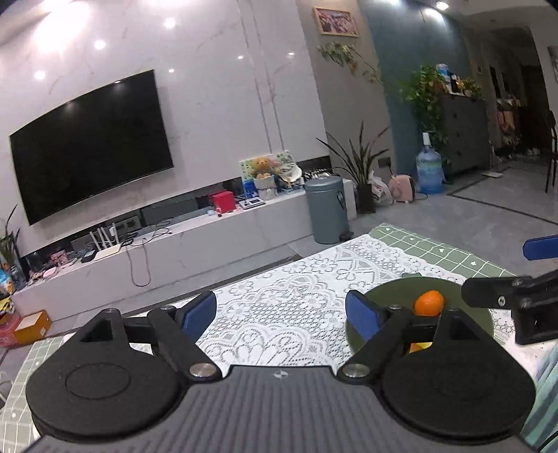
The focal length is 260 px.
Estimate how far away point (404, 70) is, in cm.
211.2
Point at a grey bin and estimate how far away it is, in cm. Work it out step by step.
Pixel: (324, 192)
Edges: (309, 213), (346, 208)
Size in pixels = sqrt((346 - 309)**2 + (213 - 208)**2) = 37 px
Real size ~ 23.8 cm
Depth = focal length * real size / size in pixels = 260 * 23.8 / 37 = 167.2 cm
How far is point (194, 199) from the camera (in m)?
1.797
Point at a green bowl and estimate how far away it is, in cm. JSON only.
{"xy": [401, 291], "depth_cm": 36.2}
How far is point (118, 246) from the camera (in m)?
1.506
